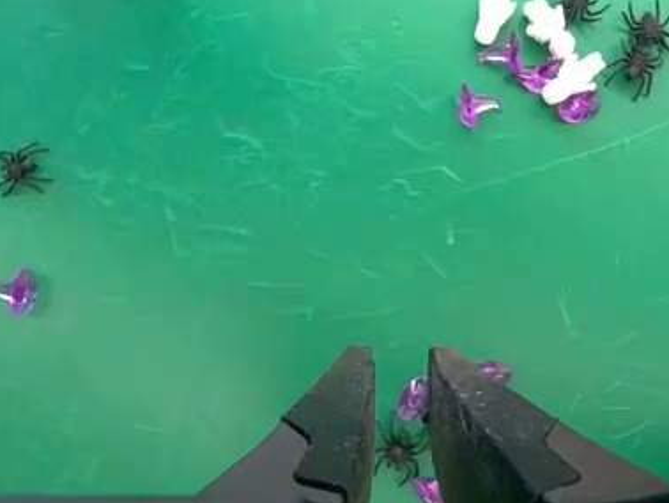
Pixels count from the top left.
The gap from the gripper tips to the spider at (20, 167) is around 0.28 m.
